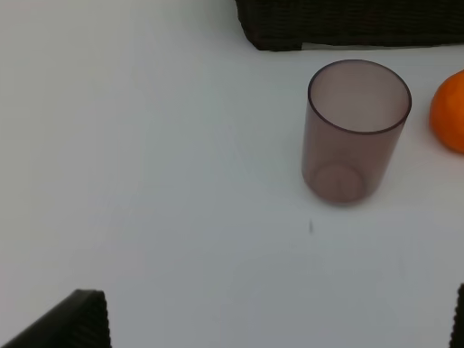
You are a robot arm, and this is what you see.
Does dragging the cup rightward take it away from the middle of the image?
yes
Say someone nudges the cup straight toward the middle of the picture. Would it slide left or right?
left
